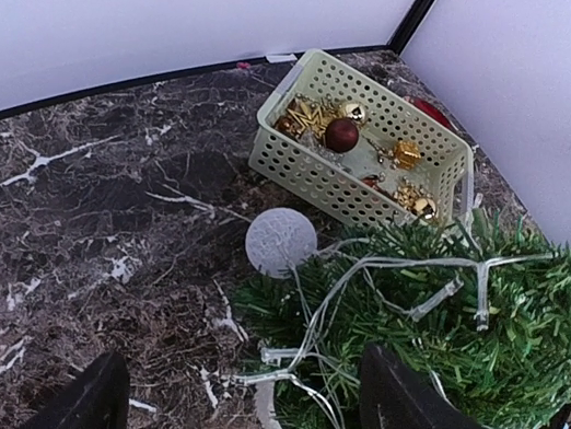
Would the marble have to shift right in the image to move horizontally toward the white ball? yes
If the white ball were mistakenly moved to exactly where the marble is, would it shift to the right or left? left
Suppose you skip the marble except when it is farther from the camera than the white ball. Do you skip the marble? no
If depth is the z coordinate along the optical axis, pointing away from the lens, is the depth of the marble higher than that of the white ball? yes
